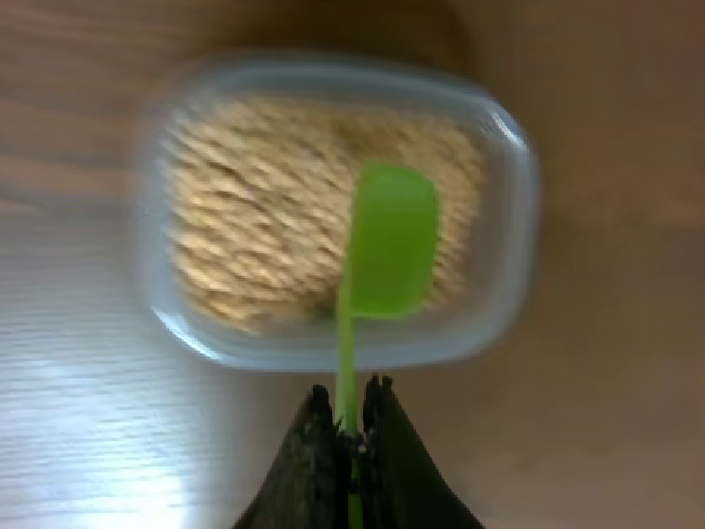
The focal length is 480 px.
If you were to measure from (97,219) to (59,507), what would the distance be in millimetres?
155

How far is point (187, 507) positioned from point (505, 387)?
0.21 m

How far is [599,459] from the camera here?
0.37m

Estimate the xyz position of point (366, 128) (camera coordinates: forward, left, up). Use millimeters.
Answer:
(205, -6, 58)

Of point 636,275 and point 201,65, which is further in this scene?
point 636,275

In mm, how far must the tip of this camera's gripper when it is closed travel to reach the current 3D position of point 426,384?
220

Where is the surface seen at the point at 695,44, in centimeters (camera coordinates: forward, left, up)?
(32.0, -22.7, 14.6)

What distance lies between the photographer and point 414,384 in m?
0.30

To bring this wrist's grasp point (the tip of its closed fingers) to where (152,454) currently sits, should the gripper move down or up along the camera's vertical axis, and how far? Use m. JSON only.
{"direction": "down", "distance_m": 0.069}

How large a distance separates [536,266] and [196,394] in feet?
0.73

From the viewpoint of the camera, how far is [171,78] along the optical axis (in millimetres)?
221

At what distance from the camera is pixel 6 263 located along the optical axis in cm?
21.4

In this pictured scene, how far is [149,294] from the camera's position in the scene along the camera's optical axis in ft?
0.78

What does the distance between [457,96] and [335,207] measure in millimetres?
68

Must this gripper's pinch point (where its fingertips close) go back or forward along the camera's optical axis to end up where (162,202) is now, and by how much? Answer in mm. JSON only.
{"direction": "forward", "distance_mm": 71}

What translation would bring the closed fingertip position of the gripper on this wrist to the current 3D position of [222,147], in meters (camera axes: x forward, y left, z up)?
(0.082, 0.045, 0.078)

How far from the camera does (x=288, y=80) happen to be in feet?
0.57

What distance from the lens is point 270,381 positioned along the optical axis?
0.884 ft

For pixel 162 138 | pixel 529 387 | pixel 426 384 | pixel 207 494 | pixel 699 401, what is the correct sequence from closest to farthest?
pixel 162 138 → pixel 207 494 → pixel 426 384 → pixel 529 387 → pixel 699 401

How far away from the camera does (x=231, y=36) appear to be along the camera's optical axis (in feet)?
0.74

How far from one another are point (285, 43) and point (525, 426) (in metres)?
0.29

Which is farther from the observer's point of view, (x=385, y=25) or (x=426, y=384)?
(x=426, y=384)

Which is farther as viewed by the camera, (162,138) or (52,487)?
(52,487)

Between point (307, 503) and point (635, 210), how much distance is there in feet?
1.12

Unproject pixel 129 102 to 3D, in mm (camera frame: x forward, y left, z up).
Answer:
(217, 104, 76)

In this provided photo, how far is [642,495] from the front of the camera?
0.40 metres

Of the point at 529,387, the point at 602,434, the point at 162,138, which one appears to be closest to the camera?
the point at 162,138
